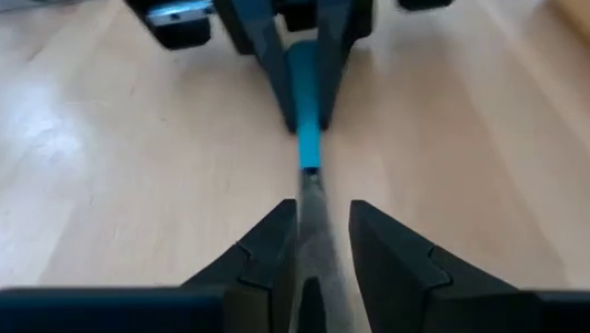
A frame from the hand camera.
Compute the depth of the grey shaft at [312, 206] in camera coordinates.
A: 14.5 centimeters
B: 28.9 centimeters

A

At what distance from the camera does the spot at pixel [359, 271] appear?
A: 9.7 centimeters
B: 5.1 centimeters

A

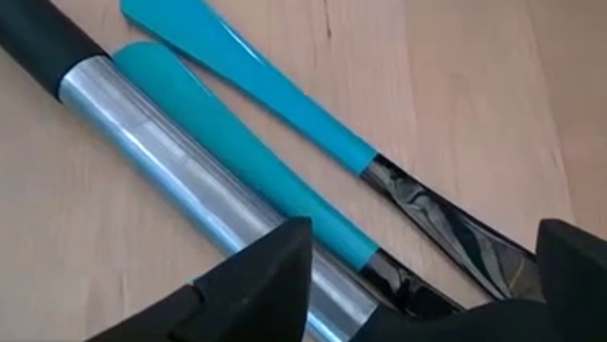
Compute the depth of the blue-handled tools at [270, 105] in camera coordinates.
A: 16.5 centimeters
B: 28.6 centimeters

A

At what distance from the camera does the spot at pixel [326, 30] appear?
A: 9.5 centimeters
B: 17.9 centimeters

B

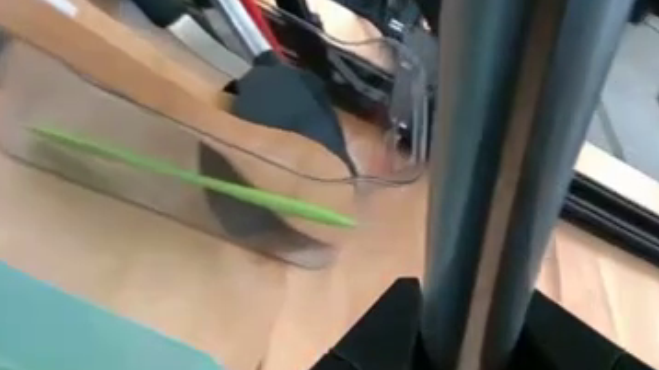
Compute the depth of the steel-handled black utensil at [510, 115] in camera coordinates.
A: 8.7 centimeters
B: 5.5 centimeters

B

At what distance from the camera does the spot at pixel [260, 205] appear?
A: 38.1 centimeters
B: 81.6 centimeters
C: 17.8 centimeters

A

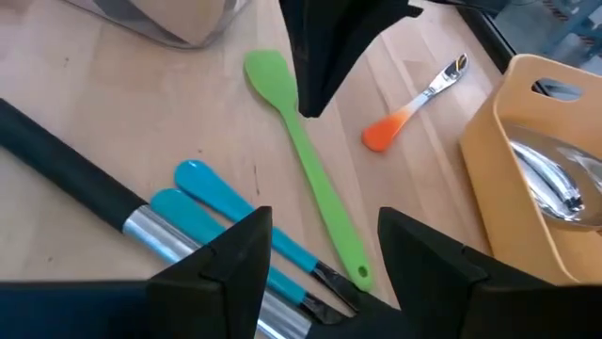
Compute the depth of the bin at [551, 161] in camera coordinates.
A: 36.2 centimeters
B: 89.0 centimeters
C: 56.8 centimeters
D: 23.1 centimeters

D

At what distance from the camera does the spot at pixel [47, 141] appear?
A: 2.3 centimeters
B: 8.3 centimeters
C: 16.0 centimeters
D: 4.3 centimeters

C

